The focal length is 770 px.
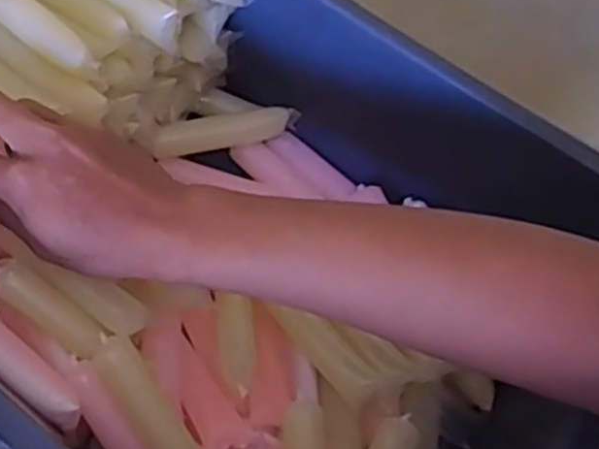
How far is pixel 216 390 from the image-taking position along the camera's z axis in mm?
485

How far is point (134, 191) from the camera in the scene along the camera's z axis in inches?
16.76

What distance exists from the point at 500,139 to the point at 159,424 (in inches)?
11.09

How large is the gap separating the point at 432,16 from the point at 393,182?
1.989ft

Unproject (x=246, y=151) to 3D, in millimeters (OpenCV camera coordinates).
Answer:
(-43, -56, 611)

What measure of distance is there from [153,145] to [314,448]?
25.6 centimetres

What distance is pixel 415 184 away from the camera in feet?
1.884

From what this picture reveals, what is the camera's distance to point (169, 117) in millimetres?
590

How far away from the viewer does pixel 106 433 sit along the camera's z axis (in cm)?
44.2

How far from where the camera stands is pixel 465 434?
1.673 ft

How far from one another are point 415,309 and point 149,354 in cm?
18.1

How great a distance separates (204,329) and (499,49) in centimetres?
75.6

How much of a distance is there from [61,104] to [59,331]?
147mm

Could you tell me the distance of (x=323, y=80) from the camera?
572mm

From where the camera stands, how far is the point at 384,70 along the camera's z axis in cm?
53.7

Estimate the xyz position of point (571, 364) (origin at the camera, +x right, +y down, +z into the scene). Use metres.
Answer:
(0.124, 0.065, 0.366)

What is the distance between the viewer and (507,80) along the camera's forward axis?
114.7cm

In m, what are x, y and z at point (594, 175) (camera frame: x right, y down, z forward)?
(0.177, -0.029, 0.494)
